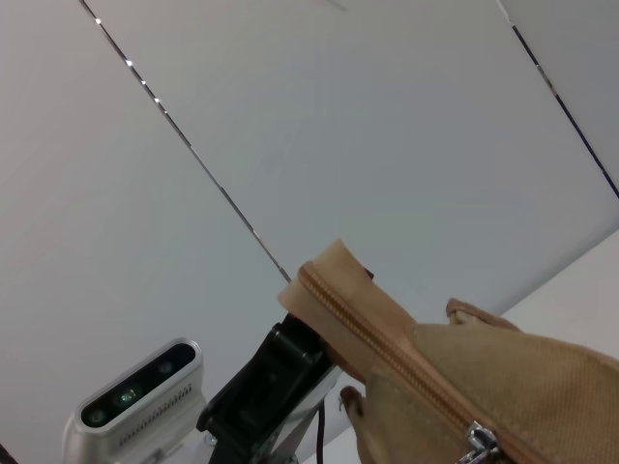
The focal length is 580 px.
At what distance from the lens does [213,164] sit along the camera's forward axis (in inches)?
26.81

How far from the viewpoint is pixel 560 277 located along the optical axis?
0.737 meters

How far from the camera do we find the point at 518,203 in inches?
29.01

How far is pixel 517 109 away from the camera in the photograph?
727 millimetres

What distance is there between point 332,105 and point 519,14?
251 millimetres

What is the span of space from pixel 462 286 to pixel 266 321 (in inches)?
9.77

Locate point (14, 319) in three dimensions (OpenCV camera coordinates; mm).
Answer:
(-337, 97, 661)

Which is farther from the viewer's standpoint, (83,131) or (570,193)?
(570,193)

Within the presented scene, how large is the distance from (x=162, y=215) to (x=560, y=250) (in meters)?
0.494

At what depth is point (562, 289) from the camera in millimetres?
713

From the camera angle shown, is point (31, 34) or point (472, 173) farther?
point (472, 173)

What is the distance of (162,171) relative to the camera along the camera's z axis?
673 mm

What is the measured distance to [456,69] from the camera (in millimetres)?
712

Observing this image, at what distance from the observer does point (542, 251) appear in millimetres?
746

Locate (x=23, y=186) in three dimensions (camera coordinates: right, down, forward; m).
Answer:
(-0.323, -0.052, 0.654)

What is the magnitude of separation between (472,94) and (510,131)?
0.067 metres

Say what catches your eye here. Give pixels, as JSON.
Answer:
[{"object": "zipper", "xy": [388, 359]}]
